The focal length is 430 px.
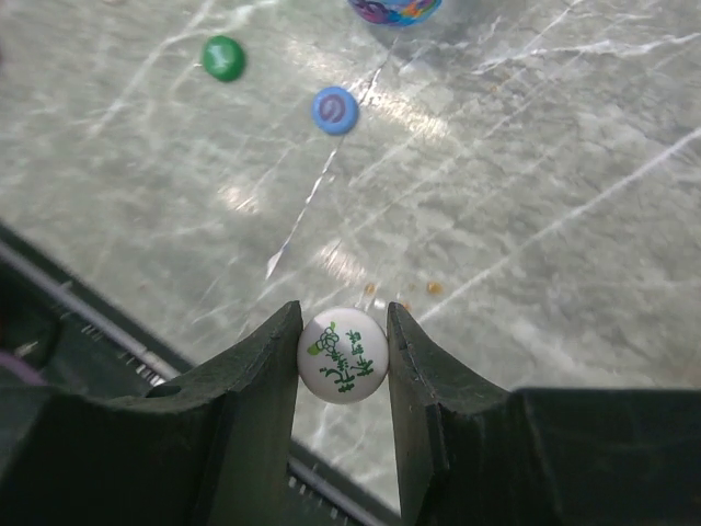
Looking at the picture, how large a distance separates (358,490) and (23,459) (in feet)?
1.150

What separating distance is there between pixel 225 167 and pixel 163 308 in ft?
0.434

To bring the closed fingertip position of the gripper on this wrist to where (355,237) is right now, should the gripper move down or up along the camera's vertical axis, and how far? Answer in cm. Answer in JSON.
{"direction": "up", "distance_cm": 3.5}

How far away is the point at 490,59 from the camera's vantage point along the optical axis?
27.6cm

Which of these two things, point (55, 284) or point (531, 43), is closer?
point (531, 43)

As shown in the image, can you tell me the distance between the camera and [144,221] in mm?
358

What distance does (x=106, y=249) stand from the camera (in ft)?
1.218

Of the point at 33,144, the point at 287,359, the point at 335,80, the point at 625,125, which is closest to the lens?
the point at 287,359

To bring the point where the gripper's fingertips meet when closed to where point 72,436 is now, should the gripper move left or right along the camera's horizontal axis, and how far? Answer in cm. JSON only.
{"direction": "left", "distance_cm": 2.0}

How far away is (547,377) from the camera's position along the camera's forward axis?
0.292m

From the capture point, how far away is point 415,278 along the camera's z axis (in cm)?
30.6

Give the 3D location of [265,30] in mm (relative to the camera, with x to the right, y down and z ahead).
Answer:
(-67, -168, 311)

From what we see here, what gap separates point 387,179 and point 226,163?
0.127 m

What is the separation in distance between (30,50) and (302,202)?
11.01 inches

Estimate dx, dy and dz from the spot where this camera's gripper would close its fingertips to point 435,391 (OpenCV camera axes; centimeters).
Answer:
(1.9, 0.4, -7.5)

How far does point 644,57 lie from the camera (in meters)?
0.255

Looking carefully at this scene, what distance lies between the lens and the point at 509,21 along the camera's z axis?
27.0 centimetres

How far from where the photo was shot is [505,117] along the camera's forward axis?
278 millimetres

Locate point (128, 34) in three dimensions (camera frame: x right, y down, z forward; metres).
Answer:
(-0.183, -0.180, 0.339)

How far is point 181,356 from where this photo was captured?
0.367m

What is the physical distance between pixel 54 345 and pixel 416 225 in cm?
35.1

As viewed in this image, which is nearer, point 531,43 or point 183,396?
point 183,396

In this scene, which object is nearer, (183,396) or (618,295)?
(183,396)

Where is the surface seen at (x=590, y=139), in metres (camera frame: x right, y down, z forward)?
(0.145, -0.076, 0.267)

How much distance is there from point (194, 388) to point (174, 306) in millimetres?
310

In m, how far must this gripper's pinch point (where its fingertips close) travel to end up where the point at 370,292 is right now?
0.167

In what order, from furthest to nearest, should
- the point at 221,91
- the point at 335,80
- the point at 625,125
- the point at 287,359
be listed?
the point at 221,91
the point at 335,80
the point at 625,125
the point at 287,359
